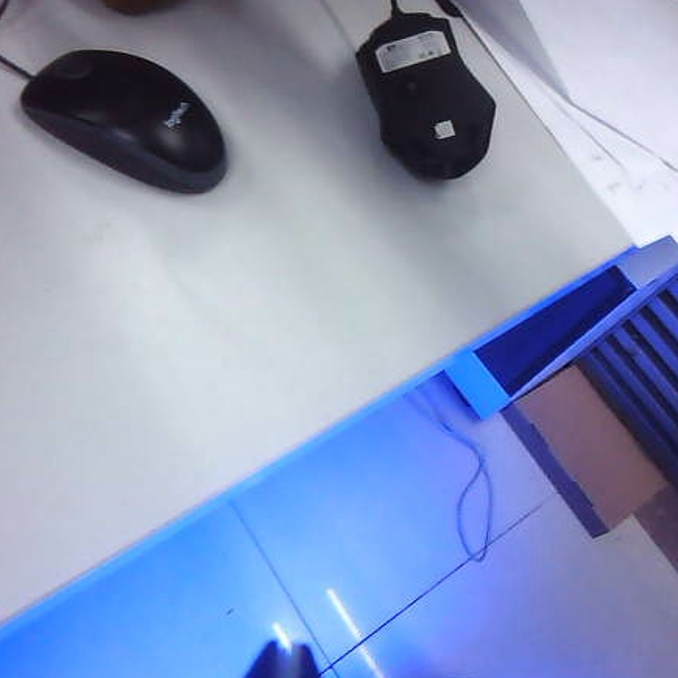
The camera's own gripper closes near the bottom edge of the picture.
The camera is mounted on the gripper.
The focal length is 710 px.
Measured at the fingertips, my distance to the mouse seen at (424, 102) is 38.9 centimeters.
